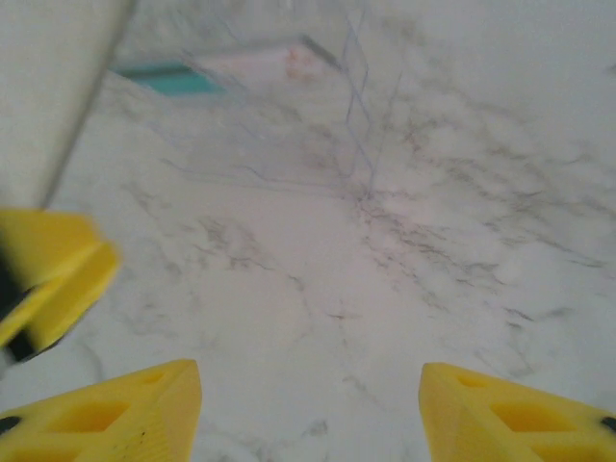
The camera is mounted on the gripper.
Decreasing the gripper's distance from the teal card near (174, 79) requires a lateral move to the left.
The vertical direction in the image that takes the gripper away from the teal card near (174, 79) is down.
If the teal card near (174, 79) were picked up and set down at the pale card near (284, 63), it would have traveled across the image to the right.
